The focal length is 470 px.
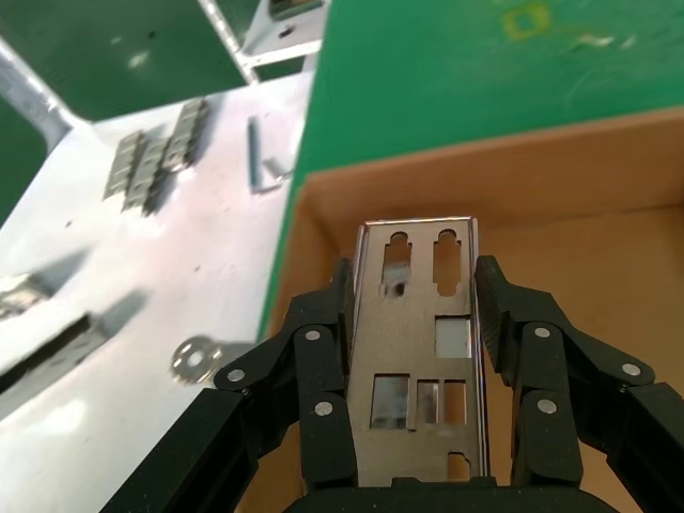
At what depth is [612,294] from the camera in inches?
7.52

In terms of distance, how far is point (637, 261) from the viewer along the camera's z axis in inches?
7.67

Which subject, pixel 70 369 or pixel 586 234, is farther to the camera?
pixel 70 369

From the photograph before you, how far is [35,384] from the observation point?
1.428 ft

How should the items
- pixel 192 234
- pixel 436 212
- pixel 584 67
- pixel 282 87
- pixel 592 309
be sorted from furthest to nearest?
pixel 282 87, pixel 192 234, pixel 584 67, pixel 436 212, pixel 592 309

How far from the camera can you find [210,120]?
2.012ft

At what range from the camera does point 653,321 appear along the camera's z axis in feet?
0.59

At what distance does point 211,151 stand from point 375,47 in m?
0.28

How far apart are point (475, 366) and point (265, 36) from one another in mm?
1541

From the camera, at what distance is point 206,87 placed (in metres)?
2.04

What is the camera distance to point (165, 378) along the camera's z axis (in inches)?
16.04

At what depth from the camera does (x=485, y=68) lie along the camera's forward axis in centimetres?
30.6

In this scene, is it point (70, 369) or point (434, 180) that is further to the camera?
point (70, 369)

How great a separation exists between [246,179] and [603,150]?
0.40m

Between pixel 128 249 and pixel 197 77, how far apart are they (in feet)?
5.83

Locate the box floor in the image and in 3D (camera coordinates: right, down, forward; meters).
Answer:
[613,283], at (0.119, 0.012, 0.193)

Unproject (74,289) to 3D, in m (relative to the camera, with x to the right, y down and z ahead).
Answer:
(-0.282, 0.035, 0.517)

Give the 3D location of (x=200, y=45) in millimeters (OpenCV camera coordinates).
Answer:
(-624, -941, 2137)
